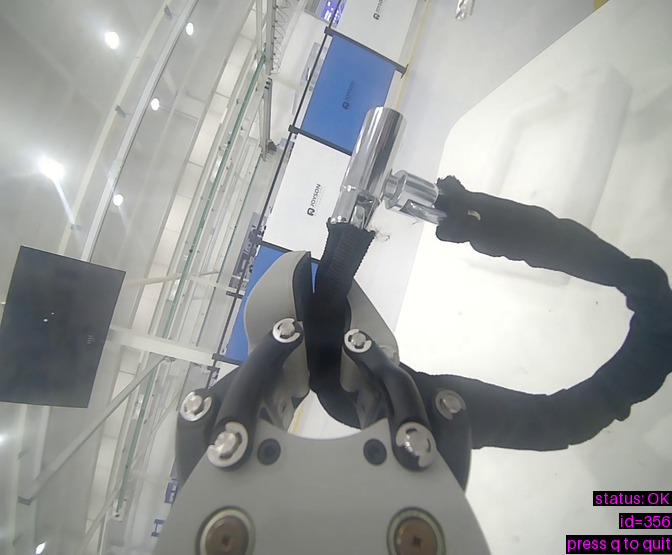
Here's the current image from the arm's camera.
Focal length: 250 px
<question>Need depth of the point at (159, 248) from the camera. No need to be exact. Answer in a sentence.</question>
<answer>Along the camera's viewing axis, the point at (159, 248) is 5.2 m out.</answer>
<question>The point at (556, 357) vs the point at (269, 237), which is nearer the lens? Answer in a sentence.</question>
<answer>Of the point at (269, 237) and the point at (556, 357), the one nearer the lens is the point at (556, 357).</answer>
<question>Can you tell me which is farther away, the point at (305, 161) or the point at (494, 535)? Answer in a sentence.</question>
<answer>Of the two, the point at (305, 161) and the point at (494, 535), the farther is the point at (305, 161).</answer>
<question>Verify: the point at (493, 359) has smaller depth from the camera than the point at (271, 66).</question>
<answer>Yep</answer>
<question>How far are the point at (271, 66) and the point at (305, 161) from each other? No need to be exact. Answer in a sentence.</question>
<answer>The 3D distance between the point at (271, 66) and the point at (305, 161) comes to 4.7 m.</answer>
